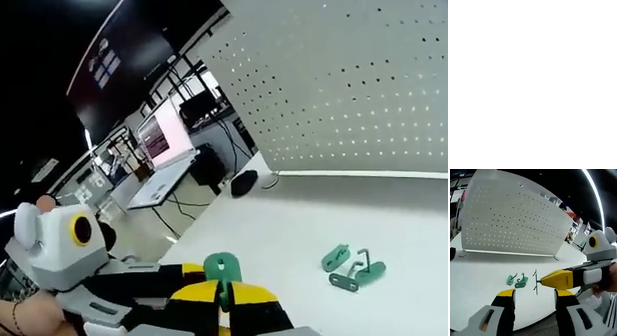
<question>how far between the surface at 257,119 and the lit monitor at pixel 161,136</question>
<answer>49.0 cm</answer>
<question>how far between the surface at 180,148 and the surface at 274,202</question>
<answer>45.4 cm</answer>
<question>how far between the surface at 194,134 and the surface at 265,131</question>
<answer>249.8 cm</answer>
